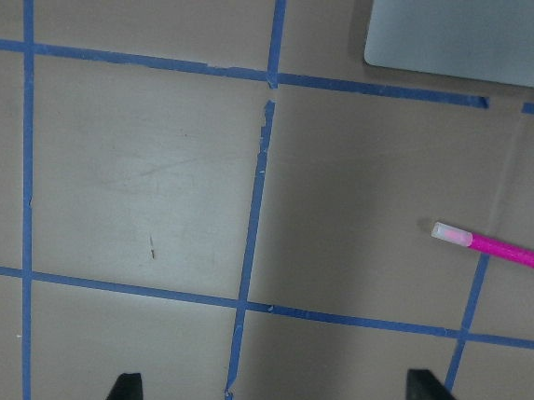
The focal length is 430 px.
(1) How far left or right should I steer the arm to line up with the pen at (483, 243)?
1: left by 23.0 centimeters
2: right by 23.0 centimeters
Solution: 2: right by 23.0 centimeters
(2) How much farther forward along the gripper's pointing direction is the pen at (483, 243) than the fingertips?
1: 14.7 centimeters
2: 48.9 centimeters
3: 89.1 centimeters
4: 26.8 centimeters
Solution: 4: 26.8 centimeters
